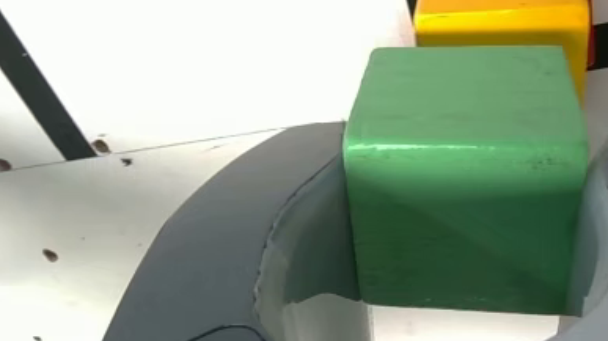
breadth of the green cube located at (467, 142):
0.04 m
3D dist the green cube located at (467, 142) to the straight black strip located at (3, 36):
0.25 m
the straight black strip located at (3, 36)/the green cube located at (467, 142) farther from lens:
the straight black strip
